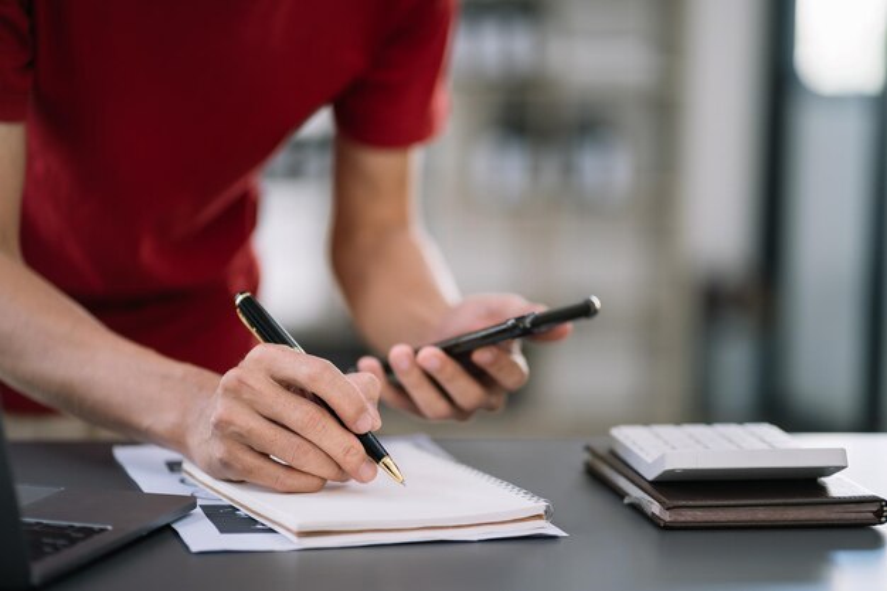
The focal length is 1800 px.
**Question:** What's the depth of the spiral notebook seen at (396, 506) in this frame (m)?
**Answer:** 1.002 metres.

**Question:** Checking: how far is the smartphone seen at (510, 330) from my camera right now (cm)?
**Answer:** 118.1 centimetres.

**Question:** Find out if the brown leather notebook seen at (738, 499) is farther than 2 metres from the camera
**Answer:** Nope.

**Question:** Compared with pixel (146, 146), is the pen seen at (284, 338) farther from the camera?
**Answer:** Nope.

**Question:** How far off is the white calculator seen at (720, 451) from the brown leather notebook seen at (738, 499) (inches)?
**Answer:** 1.4 inches.

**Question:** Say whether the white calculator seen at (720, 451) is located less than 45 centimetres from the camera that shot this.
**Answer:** Nope.

